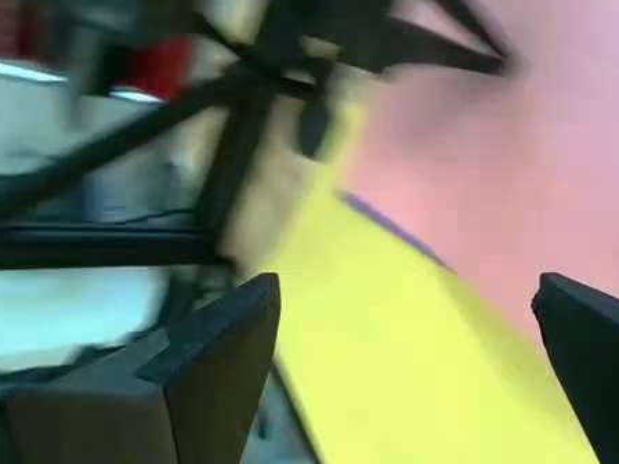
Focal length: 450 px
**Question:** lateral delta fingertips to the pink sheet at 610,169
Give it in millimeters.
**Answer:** Right: 104 millimeters

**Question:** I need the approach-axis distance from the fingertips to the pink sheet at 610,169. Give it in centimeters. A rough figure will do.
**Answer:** 11 centimeters

